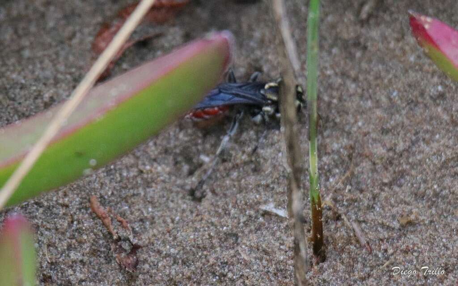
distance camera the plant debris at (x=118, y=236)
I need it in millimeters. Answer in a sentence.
Measured from the camera, the plant debris at (x=118, y=236) is 97 millimeters away.

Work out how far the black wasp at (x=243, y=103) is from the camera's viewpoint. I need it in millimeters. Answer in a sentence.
The range from the camera to the black wasp at (x=243, y=103) is 111 millimeters.

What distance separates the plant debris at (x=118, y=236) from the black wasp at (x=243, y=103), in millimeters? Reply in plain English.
Straight-line distance, the plant debris at (x=118, y=236) to the black wasp at (x=243, y=103): 27 millimeters.

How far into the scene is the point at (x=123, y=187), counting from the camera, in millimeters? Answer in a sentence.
The distance between the camera and the point at (x=123, y=187) comes out to 102 millimeters.

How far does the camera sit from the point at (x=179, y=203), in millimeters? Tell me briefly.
The depth of the point at (x=179, y=203) is 101 millimeters.

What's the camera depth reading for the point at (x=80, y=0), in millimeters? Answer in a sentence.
The point at (x=80, y=0) lies at roughly 116 millimeters from the camera.

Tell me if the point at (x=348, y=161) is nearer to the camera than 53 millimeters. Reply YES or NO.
NO

